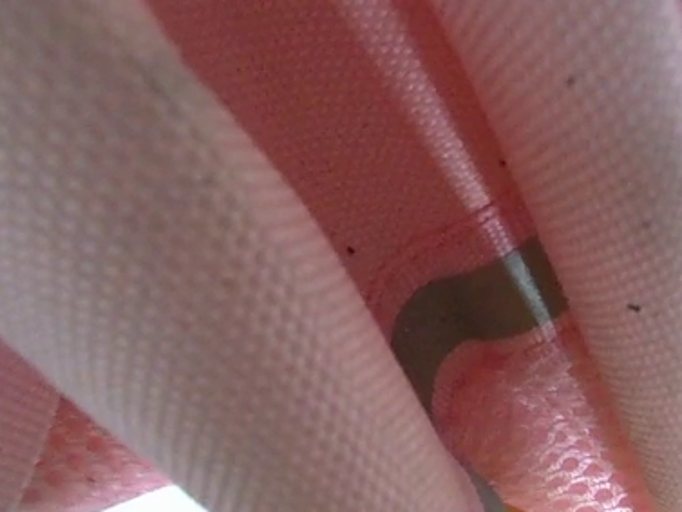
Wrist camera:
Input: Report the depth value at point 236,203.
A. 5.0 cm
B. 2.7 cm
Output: A. 5.0 cm
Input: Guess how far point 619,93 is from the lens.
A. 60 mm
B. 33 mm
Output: A. 60 mm
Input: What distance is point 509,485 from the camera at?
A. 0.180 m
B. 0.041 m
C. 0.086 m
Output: C. 0.086 m
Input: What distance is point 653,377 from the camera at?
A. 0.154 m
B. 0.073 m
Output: B. 0.073 m
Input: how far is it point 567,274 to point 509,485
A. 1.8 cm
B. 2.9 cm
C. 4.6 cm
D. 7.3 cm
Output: B. 2.9 cm
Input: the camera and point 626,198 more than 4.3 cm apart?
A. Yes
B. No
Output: A. Yes
